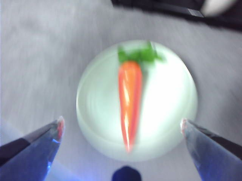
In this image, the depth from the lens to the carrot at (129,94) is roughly 11 inches.
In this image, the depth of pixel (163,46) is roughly 13 inches.
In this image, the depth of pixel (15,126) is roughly 14 inches.
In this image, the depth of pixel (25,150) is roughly 3 inches.
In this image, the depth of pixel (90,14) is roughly 16 inches.
